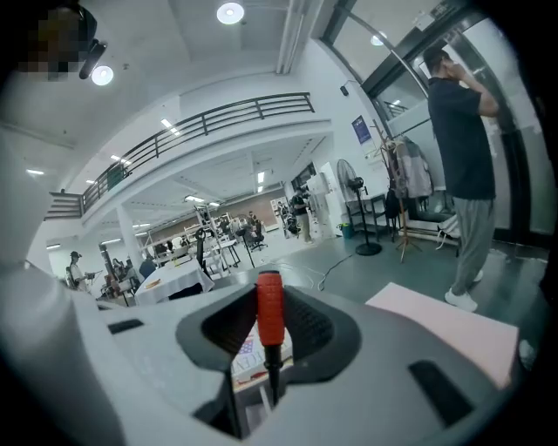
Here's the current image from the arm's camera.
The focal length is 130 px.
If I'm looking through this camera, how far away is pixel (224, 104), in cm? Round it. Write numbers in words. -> two hundred forty-one centimetres
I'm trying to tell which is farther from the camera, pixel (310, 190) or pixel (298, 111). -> pixel (310, 190)
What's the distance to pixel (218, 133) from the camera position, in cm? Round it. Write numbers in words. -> two hundred fifteen centimetres
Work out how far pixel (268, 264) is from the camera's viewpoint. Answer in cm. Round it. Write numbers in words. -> two hundred eighty-three centimetres
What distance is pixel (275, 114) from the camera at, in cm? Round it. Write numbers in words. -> two hundred fifty centimetres
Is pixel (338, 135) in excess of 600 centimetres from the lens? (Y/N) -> N
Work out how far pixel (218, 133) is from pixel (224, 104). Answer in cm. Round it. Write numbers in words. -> one hundred sixteen centimetres
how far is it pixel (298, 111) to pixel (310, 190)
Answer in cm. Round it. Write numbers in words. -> two hundred fourteen centimetres
